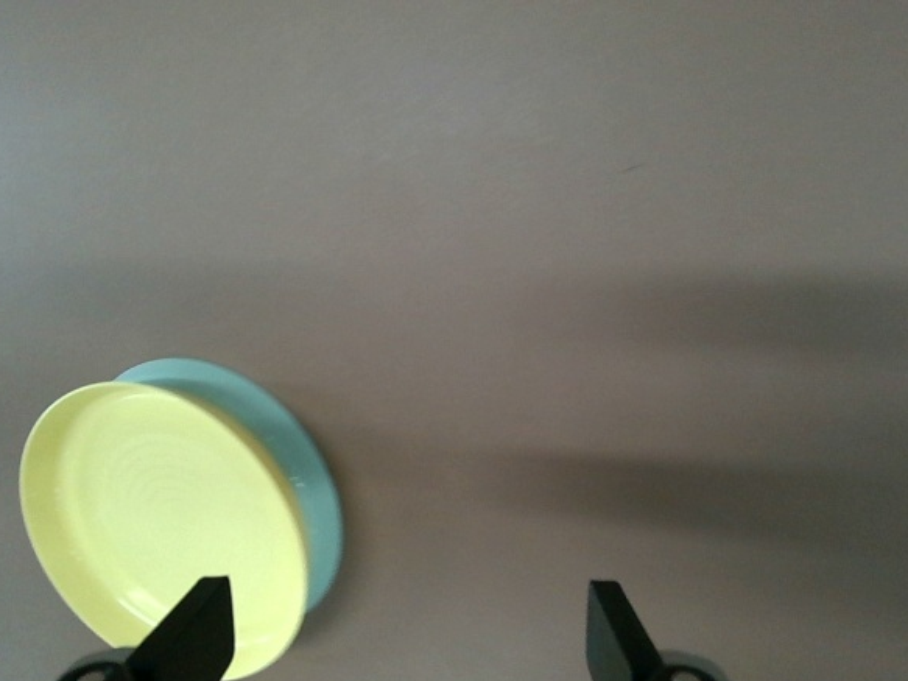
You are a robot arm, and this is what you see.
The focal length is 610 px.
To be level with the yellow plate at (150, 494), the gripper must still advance 18cm.
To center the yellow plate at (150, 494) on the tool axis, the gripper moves 16cm left and 3cm down.
